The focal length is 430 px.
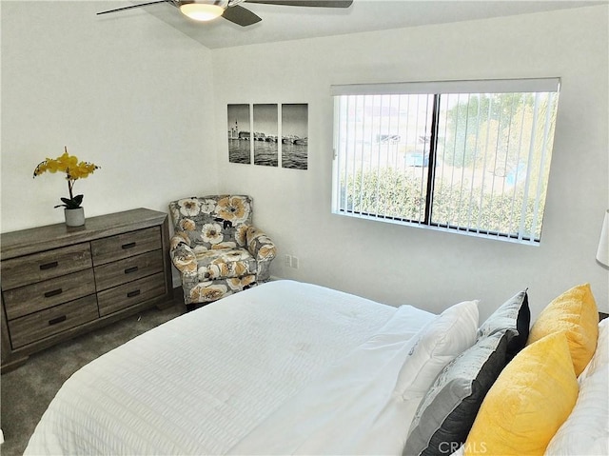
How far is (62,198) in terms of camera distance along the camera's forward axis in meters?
3.20

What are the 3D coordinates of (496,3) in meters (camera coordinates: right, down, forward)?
(1.15, -1.35, 2.57)

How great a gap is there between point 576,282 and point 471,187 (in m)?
0.90

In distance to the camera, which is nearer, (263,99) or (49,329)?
(49,329)

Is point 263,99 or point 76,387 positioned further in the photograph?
point 263,99

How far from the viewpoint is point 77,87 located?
3363 millimetres

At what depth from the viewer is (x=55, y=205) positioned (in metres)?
3.37

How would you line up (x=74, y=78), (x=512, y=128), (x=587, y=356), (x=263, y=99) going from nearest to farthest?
1. (x=587, y=356)
2. (x=512, y=128)
3. (x=74, y=78)
4. (x=263, y=99)

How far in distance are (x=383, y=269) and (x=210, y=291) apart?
1456 millimetres

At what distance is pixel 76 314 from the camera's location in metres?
3.16

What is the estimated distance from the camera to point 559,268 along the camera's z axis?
278 centimetres

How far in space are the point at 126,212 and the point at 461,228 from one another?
2793 mm

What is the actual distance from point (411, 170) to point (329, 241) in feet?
3.23

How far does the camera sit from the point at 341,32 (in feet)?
11.0

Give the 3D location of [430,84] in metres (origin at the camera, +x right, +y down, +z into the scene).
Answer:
(0.89, -1.01, 3.02)

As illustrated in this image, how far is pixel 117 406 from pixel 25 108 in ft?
8.17

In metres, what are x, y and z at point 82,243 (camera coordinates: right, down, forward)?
(-1.62, 0.11, 3.12)

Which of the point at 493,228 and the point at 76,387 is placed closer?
the point at 76,387

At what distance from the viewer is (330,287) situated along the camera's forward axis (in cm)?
395

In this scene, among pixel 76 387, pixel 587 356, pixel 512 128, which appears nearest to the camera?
pixel 587 356

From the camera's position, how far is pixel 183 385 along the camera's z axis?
1.72 metres

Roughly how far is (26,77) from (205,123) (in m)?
1.63

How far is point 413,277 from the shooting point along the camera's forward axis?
343 cm
